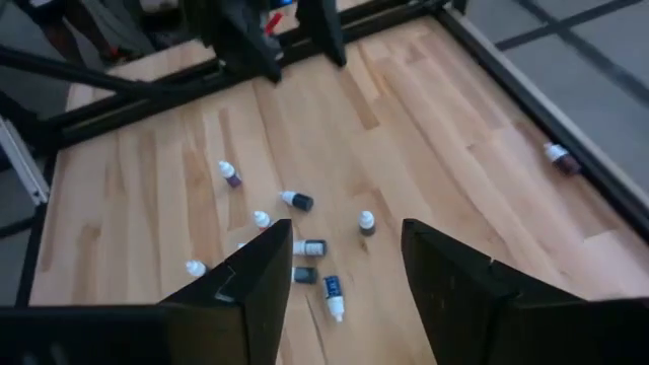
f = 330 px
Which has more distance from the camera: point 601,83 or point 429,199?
point 601,83
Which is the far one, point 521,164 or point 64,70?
point 64,70
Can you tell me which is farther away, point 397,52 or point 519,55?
point 519,55
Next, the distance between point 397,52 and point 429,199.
11.3 inches
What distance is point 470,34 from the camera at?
21.3 inches
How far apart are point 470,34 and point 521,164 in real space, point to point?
9.9 inches
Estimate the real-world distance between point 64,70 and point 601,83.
76.0 inches
